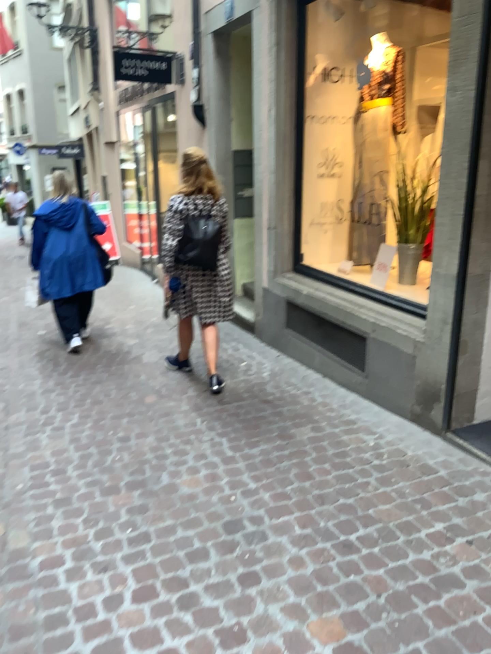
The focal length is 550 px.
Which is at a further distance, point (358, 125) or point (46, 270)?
point (46, 270)

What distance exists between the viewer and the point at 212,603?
1.84 m

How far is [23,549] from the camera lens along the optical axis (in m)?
2.19

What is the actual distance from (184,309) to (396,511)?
6.59 ft

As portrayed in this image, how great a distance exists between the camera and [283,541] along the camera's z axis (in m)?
2.14

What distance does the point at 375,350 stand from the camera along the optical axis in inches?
131

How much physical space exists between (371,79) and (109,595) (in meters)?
3.54

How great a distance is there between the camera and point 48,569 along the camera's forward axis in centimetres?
207

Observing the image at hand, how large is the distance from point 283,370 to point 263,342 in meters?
0.68

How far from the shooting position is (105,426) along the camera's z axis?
10.8 ft

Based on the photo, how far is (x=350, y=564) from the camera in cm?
199

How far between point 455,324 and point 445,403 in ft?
1.43

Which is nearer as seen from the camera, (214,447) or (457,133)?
(457,133)

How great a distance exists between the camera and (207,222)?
11.6 ft

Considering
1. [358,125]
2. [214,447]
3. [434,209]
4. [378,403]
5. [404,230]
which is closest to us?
[434,209]

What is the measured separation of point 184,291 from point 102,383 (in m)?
0.97

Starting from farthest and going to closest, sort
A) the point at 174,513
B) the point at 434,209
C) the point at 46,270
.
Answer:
the point at 46,270
the point at 434,209
the point at 174,513

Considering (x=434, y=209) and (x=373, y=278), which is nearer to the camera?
(x=434, y=209)

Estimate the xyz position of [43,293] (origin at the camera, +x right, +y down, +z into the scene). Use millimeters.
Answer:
(-1751, -227, 4781)

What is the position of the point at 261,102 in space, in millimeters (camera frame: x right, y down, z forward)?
(125, -1656, 4172)

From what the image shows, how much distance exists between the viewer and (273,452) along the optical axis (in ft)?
9.42

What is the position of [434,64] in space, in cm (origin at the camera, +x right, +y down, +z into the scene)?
(166, -224, 479)

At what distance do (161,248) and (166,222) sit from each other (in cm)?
17
